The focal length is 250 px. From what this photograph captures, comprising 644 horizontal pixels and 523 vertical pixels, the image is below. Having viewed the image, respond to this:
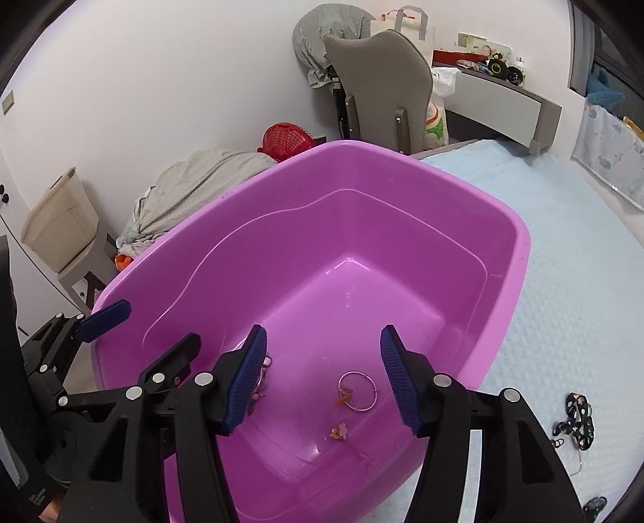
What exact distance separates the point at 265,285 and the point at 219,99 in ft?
3.334

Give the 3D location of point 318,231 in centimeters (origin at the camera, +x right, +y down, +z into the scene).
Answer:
(-0.8, -5.8, 33.0)

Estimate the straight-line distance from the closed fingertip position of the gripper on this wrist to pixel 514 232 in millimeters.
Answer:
182

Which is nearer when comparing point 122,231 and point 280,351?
point 280,351

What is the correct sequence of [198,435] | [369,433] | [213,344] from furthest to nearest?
[213,344]
[369,433]
[198,435]

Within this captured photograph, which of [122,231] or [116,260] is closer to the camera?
[116,260]

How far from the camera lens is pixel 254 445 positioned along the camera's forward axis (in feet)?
0.776

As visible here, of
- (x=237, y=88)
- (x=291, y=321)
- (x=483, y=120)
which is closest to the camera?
(x=291, y=321)

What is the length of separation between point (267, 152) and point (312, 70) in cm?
45.5

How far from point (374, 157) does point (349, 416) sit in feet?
0.986

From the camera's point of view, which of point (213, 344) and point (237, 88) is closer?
point (213, 344)

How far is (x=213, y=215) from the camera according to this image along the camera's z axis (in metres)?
0.216

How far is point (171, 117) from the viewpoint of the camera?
752mm

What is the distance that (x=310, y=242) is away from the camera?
1.090 ft

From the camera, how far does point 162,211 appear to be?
0.739m

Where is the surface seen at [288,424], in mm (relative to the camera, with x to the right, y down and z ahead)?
(-42, 177, 252)

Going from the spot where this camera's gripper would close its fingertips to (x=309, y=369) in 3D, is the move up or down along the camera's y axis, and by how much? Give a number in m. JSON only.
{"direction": "down", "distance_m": 0.082}

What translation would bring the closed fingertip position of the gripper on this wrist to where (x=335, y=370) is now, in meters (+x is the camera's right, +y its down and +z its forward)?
(0.014, 0.082, 0.160)

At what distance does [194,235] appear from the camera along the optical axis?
0.211 meters

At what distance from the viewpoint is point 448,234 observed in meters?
0.242

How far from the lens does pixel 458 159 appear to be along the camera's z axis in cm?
56.0

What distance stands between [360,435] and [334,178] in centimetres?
31.2

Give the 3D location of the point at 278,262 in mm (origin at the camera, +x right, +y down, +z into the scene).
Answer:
(-58, -15, 310)

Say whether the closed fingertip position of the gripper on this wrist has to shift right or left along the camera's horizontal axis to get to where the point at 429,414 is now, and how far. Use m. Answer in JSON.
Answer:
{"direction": "right", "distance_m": 0.033}

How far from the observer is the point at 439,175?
213mm

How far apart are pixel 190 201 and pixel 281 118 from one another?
0.646 metres

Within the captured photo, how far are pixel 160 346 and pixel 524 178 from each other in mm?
920
